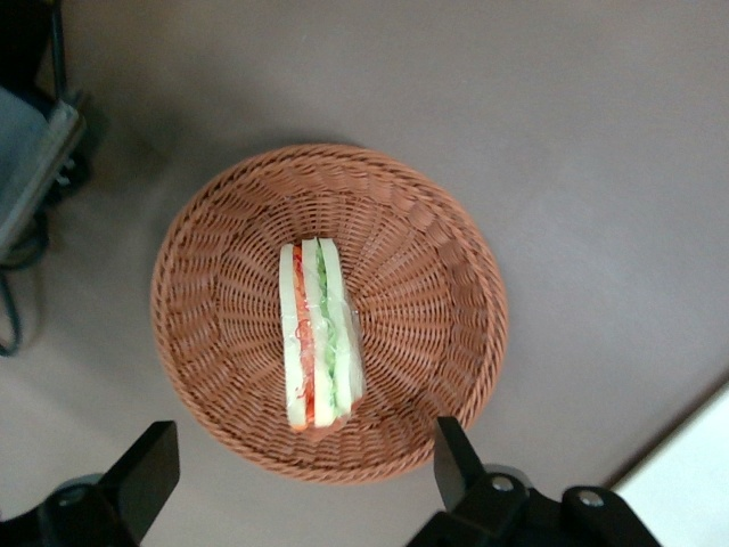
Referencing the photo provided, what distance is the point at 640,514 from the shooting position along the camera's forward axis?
433 mm

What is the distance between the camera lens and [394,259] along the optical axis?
14.81 inches

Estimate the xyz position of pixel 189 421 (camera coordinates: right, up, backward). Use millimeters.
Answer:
(-184, -146, -454)

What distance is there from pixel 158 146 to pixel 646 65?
1.332 feet

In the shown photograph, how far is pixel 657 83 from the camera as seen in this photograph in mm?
343

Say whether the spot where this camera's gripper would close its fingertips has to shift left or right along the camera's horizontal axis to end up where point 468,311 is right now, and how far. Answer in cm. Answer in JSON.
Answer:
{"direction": "right", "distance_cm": 9.6}

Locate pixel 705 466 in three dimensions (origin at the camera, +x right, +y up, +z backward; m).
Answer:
(0.318, -0.176, -0.414)

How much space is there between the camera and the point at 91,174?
1.308ft

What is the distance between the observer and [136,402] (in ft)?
1.492

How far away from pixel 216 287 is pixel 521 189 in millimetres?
280

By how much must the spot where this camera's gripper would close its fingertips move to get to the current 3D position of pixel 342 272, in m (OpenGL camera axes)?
(-0.008, 0.057, -0.189)

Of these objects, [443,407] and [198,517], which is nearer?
[443,407]

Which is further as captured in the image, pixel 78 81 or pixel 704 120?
pixel 78 81

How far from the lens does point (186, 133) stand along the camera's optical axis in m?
0.383

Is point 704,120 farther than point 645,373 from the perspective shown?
No

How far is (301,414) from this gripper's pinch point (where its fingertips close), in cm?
14.0

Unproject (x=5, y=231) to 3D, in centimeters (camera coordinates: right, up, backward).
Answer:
(-27.6, 3.6, -33.4)

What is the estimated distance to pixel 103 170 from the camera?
1.302 feet

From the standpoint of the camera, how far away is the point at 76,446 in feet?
1.555

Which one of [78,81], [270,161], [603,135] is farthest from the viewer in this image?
[78,81]

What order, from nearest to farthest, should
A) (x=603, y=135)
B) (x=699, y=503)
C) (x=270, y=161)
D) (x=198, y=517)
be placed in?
(x=270, y=161)
(x=603, y=135)
(x=699, y=503)
(x=198, y=517)

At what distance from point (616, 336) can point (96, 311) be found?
493mm

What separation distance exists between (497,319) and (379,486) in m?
0.231

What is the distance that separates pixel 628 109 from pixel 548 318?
0.182 metres

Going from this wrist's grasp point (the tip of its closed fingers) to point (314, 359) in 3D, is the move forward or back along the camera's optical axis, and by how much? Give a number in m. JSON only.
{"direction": "forward", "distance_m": 0.146}

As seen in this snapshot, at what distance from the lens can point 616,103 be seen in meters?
0.349

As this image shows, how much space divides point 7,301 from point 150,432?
419 millimetres
